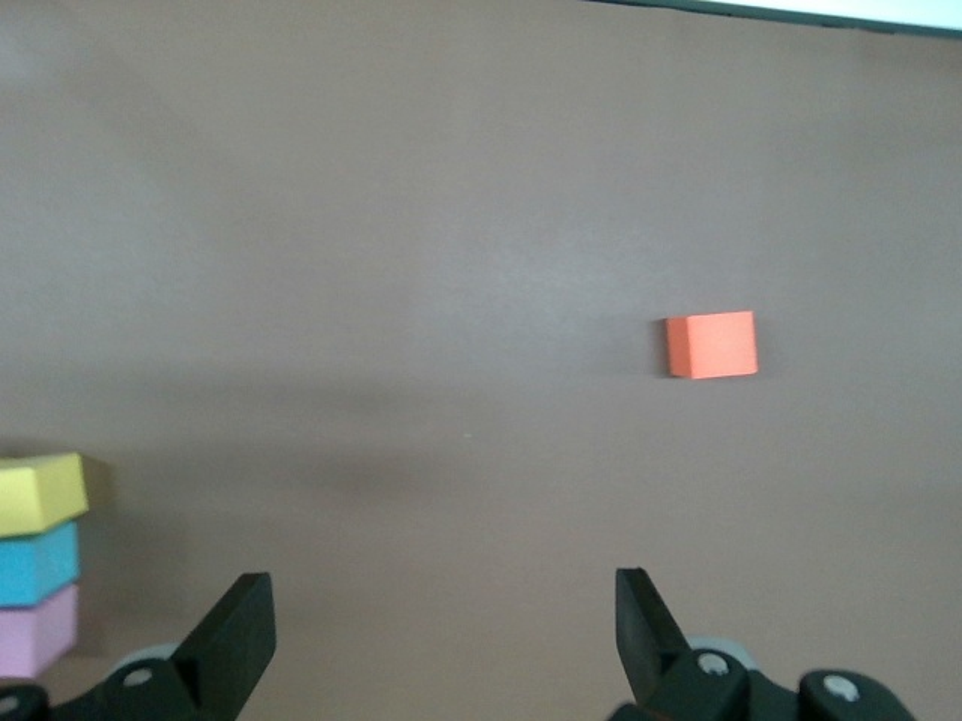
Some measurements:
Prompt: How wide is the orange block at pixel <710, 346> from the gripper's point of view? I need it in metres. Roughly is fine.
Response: 0.08 m

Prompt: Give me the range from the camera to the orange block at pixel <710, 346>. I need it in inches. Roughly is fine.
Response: 21 in

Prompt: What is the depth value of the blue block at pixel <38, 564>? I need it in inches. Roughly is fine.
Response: 21 in

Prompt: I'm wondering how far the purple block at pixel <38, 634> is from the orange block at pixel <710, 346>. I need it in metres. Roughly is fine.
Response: 0.69 m

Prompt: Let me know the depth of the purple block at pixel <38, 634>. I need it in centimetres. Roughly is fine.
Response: 54 cm

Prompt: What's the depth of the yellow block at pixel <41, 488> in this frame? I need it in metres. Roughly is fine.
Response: 0.53 m

